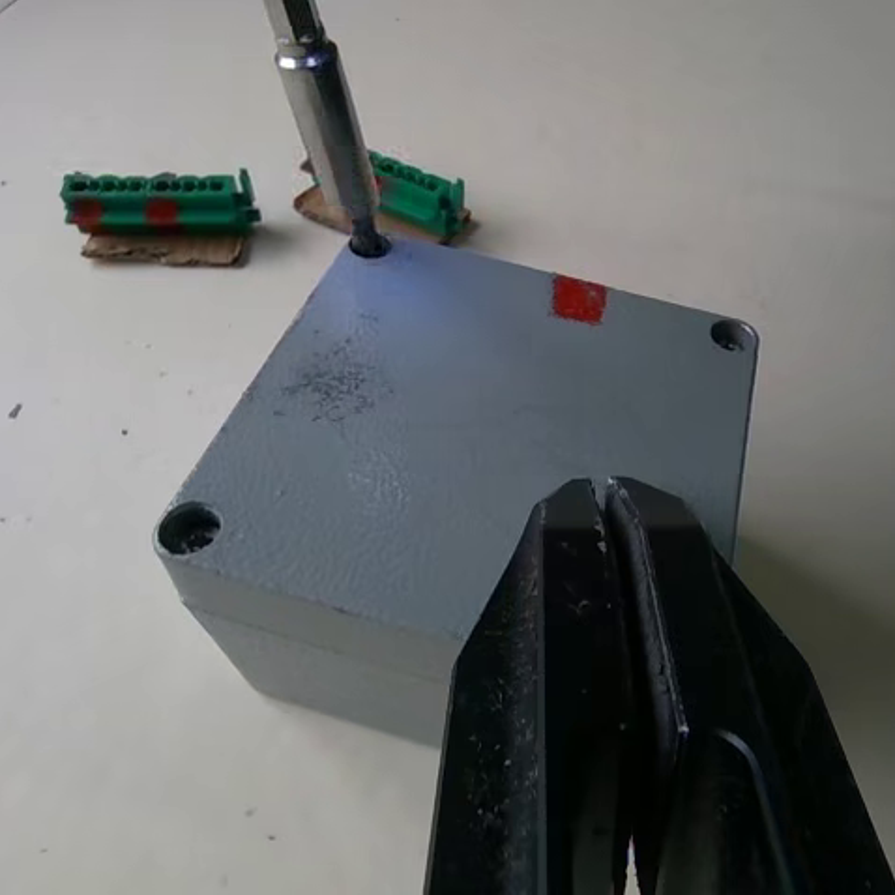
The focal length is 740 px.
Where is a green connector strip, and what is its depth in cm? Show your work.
Location: (163, 203)
Edges: (64, 205), (253, 201)
Apparent size = sqrt((253 - 64)**2 + (205 - 201)**2) = 189 px
True size ~ 4.8 cm
Distance from the camera = focal length * true size / apparent size = 740 * 4.8 / 189 = 18.8 cm
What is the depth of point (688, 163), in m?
0.255
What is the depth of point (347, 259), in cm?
13.1
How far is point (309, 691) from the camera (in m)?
0.130
